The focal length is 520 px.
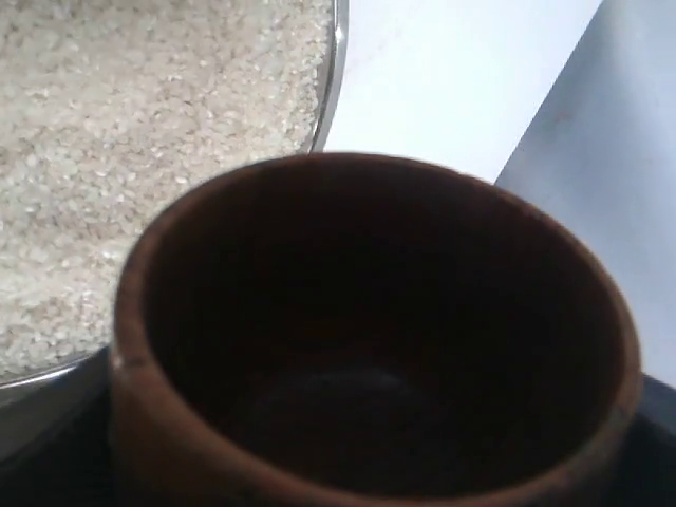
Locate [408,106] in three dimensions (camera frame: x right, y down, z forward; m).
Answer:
(0.043, -0.077, 0.317)

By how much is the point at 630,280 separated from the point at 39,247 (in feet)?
1.807

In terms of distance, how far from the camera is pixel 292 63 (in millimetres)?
207

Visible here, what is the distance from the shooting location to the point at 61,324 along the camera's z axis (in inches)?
7.46

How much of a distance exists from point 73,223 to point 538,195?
54.9 cm

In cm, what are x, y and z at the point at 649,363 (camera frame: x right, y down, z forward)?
(30.8, 13.1, 52.1)

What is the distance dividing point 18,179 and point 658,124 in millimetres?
597

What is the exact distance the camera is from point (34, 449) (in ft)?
0.217

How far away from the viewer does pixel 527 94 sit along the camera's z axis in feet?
1.355

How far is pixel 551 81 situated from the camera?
432 mm

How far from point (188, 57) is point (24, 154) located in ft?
0.191

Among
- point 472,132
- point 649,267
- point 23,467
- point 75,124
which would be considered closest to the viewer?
point 23,467

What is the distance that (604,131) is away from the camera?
0.587 m

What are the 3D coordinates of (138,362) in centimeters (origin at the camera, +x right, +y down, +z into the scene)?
(-2.4, 1.6, 6.3)

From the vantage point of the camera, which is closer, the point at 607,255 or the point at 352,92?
the point at 352,92

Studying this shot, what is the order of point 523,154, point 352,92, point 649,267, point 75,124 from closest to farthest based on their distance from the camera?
point 75,124
point 352,92
point 649,267
point 523,154

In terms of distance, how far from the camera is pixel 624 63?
0.585 m

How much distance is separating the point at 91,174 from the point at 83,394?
112 mm

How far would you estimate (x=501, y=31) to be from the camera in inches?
13.75

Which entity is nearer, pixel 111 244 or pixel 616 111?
pixel 111 244

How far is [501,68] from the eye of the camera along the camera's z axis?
1.211 ft

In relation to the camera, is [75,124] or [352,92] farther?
[352,92]

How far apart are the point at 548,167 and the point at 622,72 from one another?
0.416ft
